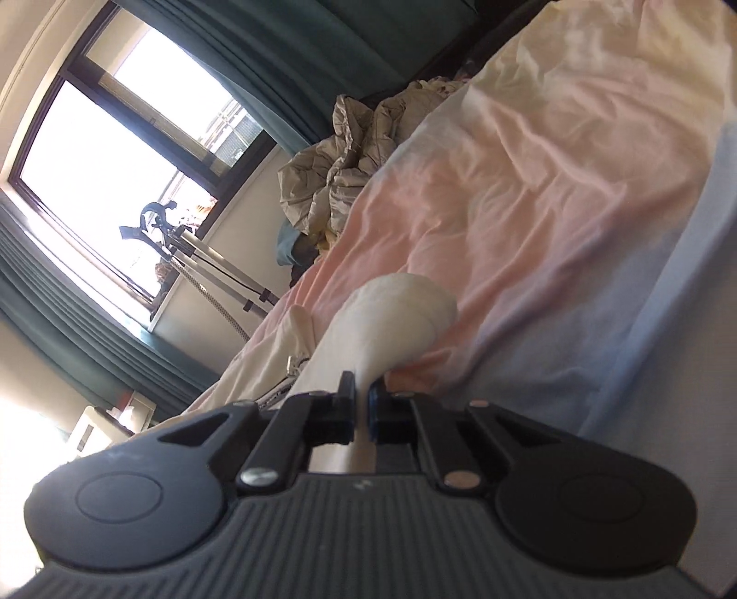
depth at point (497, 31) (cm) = 66.4
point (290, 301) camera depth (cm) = 45.2
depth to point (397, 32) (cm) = 118.2
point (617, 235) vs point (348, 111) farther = point (348, 111)
